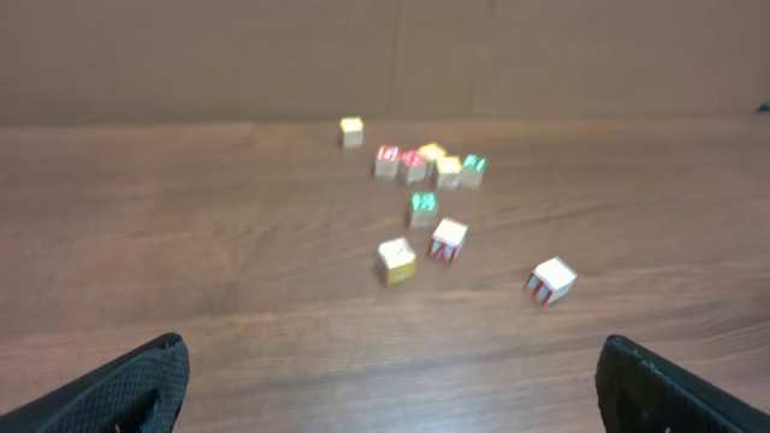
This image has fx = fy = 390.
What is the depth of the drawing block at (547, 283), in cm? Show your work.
Real span ≈ 4.9 cm
Edge pixels: (532, 298), (566, 265)
Span in pixels = sqrt((566 - 532)^2 + (298 - 265)^2) = 47 px
Distance = focal length * real span / span in pixels = 390 * 4.9 / 47 = 40.7 cm
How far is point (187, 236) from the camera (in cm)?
43.9
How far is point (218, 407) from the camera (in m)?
0.310
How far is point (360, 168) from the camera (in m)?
0.560
